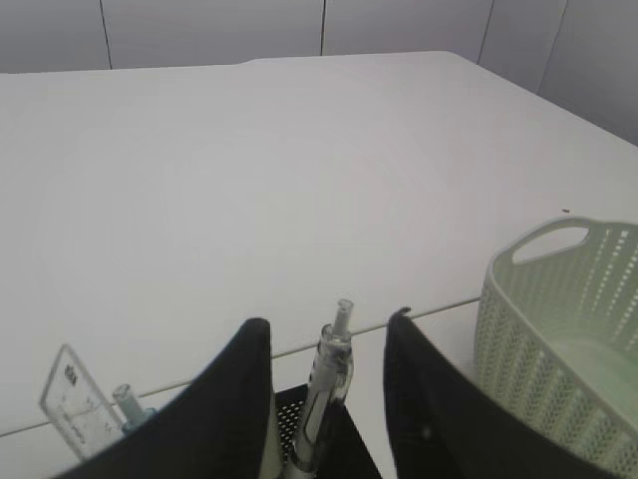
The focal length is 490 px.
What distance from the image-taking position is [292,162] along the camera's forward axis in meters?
0.542

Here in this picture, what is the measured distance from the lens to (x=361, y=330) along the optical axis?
34.5 centimetres

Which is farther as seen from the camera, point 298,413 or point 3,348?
point 3,348

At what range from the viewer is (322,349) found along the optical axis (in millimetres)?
161

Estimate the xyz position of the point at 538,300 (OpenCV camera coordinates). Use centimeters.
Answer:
(14.5, 5.1, 32.6)

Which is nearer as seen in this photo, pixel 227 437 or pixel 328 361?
pixel 227 437

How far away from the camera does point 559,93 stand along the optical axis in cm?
89.9

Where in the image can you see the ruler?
(75, 409)

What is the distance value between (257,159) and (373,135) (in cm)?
16.4

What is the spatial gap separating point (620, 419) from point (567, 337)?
16.9cm

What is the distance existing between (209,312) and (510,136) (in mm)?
487

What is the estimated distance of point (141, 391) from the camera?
0.951 feet

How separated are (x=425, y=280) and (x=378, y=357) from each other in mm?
93

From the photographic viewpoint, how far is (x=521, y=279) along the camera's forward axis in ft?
1.005

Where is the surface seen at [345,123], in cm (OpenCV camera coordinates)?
(3.4, -13.1, 64.3)

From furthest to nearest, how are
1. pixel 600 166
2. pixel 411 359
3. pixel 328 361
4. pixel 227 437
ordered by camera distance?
pixel 600 166, pixel 328 361, pixel 411 359, pixel 227 437

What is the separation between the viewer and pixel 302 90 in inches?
28.75

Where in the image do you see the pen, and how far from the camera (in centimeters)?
(328, 398), 16.3 centimeters

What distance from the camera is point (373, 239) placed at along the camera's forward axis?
43.6 centimetres
